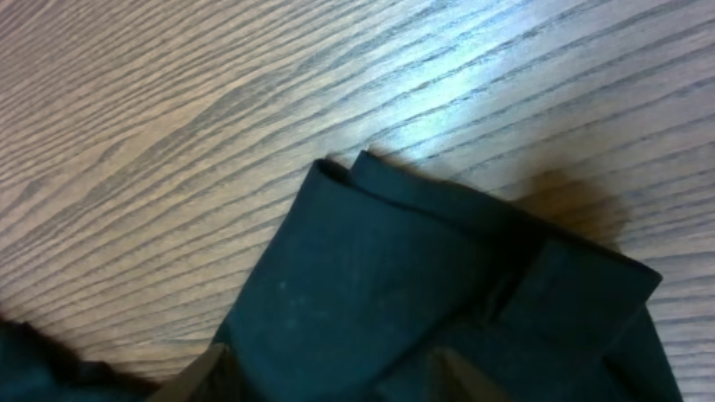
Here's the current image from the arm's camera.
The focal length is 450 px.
### How far off is the spot at pixel (555, 32) from whoever took this picture?
Roughly 0.17 meters

### Please estimate how far the spot at pixel (157, 266) lies from the spot at pixel (555, 32).
Roughly 0.23 meters

### Estimate the real-world distance between the spot at pixel (178, 214) and the spot at pixel (501, 292).
Roughly 0.17 meters

### What's the z-distance of the spot at pixel (392, 178) from the camera?
Roughly 0.20 meters

### What's the range from the camera to the spot at pixel (178, 214)?
Roughly 0.24 meters

### How far does the spot at pixel (501, 292) lie from the point of view of this shot?
Roughly 0.18 meters

### the spot at pixel (157, 266) further from lens than the spot at pixel (402, 383)
(Y/N)
Y

### Determine whether the spot at pixel (440, 246) is positioned at a distance of less than 0.082 meters from the camera. (Y/N)
N

